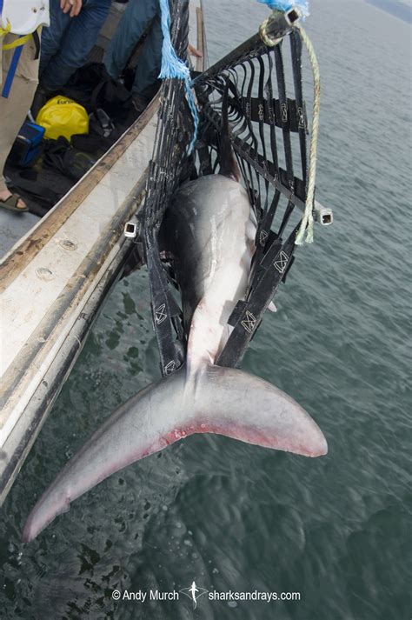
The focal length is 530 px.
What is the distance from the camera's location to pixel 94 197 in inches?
146

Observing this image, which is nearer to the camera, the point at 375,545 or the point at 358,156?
the point at 375,545

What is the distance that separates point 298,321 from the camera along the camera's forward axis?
661 cm

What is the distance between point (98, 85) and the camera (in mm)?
6539

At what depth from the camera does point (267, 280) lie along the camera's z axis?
113 inches

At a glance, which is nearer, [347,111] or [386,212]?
[386,212]

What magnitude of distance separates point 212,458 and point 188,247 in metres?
1.96

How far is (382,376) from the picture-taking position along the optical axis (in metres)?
6.16

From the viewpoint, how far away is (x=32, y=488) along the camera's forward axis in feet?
11.4

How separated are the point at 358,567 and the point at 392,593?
28 cm

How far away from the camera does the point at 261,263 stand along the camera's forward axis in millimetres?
3037

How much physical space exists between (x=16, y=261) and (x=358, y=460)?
356cm

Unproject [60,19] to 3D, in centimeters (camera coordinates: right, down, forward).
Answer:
(-149, -298, 548)

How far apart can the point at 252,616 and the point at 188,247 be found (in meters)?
2.45

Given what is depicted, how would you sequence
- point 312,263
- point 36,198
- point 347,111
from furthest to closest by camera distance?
point 347,111 > point 312,263 > point 36,198

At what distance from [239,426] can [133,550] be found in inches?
64.3

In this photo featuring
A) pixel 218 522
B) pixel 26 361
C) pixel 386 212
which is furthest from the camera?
pixel 386 212

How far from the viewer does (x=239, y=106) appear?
12.9 ft

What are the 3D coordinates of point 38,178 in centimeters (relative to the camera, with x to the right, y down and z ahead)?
(-159, -125, 508)

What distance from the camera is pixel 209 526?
391cm

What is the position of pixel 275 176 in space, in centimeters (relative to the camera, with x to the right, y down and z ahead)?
(43, -82, 331)

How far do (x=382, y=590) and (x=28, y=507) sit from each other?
2.59m

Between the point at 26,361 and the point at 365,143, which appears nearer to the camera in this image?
the point at 26,361
